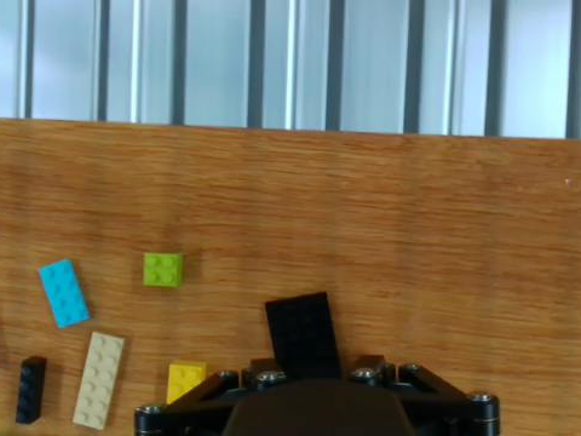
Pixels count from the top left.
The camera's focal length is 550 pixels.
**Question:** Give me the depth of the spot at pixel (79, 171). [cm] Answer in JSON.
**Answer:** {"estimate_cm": 29.0}

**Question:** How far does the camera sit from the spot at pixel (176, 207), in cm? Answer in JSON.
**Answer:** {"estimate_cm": 28.5}

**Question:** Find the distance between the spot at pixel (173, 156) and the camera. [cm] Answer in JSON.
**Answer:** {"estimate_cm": 28.5}

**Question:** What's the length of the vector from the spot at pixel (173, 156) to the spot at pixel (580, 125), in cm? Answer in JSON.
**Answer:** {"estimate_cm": 20.6}

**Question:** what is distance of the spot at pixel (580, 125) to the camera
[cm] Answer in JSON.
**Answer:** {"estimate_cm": 26.7}

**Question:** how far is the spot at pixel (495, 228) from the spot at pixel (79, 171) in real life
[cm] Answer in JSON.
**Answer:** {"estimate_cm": 21.5}

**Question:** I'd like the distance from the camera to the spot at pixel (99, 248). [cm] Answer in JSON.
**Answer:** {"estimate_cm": 28.9}

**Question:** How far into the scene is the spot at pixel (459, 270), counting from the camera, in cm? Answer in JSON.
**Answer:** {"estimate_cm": 27.1}

